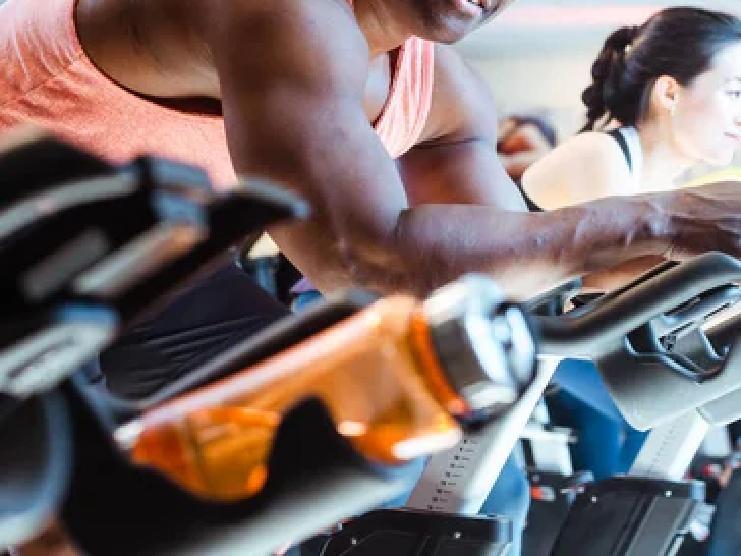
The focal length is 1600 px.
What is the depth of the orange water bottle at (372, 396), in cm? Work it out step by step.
Endpoints: (170, 481), (523, 311)
Actual size ~ 18.7 cm
Size in pixels = sqrt((523 - 170)**2 + (481 - 311)**2) = 392 px
Depth = focal length * actual size / size in pixels = 1600 * 18.7 / 392 = 76.3 cm
